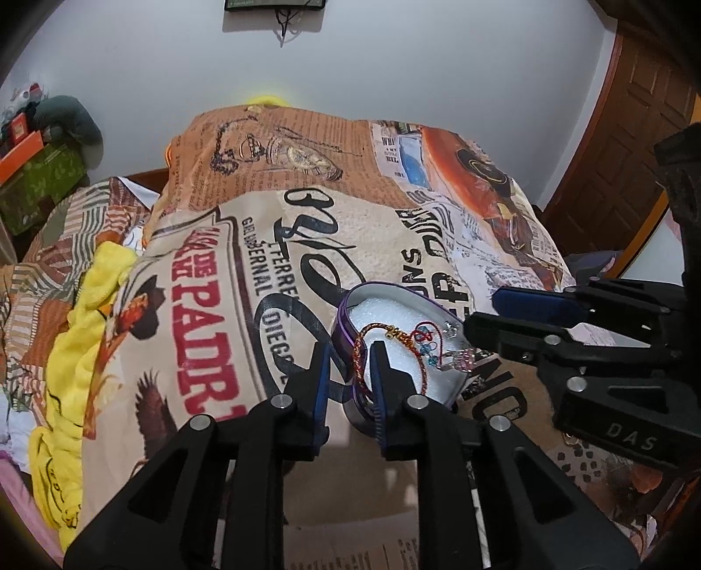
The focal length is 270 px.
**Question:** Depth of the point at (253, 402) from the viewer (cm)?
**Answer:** 13.9 cm

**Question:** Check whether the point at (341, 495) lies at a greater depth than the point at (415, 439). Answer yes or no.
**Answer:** yes

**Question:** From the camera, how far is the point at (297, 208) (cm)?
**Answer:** 28.5 cm

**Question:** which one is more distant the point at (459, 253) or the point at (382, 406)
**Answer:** the point at (459, 253)

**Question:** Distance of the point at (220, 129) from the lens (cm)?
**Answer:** 35.4 cm

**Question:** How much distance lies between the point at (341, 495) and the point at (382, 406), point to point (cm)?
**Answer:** 8.6 cm

